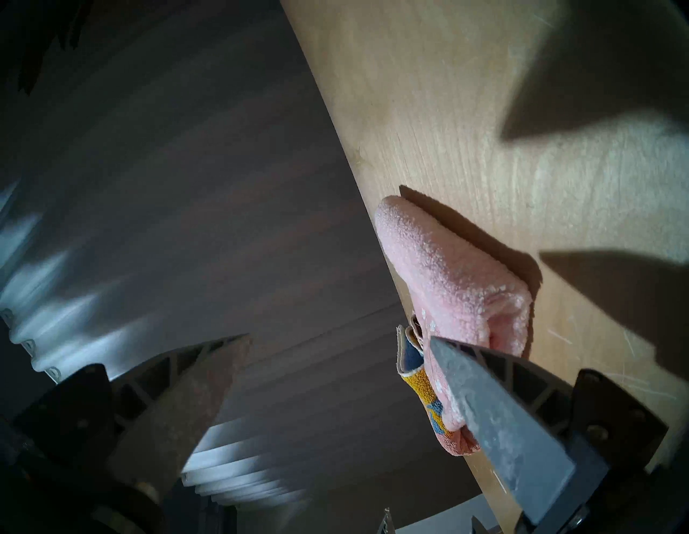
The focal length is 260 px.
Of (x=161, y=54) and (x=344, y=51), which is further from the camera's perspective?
(x=161, y=54)

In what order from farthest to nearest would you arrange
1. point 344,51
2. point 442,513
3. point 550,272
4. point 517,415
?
point 442,513
point 344,51
point 550,272
point 517,415

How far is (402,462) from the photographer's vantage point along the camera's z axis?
1953 millimetres

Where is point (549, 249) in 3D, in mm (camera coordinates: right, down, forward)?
(93, -7, 106)

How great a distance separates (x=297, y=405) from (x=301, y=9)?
1645mm

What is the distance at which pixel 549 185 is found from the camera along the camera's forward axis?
90mm

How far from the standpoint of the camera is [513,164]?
0.10 metres

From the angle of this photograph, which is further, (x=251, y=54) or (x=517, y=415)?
(x=251, y=54)

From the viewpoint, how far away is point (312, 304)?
46.81 inches

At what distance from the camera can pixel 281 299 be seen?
1154 millimetres

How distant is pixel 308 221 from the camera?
1020 mm

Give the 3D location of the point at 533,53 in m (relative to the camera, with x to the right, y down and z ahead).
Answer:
(0.063, -0.070, 0.067)

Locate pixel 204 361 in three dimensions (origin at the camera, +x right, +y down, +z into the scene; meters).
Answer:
(-0.042, 0.030, 0.077)

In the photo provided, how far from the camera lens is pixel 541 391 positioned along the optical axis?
60 mm

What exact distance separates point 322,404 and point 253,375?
452 millimetres

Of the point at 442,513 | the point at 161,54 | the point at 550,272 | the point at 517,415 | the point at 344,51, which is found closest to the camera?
the point at 517,415

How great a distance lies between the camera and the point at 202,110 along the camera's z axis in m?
0.79

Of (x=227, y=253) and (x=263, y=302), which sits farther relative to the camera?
(x=263, y=302)

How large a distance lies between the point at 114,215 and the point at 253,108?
663 millimetres

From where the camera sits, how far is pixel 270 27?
70.8 centimetres

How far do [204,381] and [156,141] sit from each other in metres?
1.04

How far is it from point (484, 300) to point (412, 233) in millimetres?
79

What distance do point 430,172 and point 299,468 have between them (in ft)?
7.42
